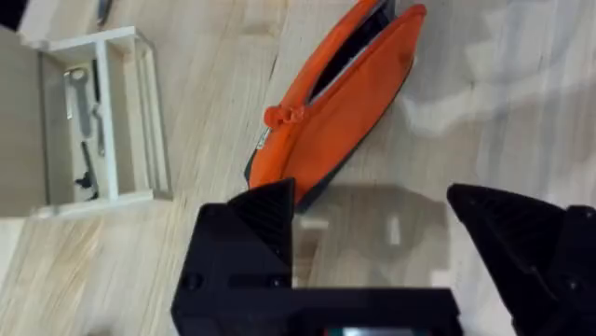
The estimated depth of the surface at [450, 54] from the camera is 362 mm.
From the look of it, the rack at [102, 121] is 339 mm from the camera.
From the look of it, the surface at [419, 99] is 357 mm from the camera.
The surface at [433, 146] is at a depth of 349 mm.
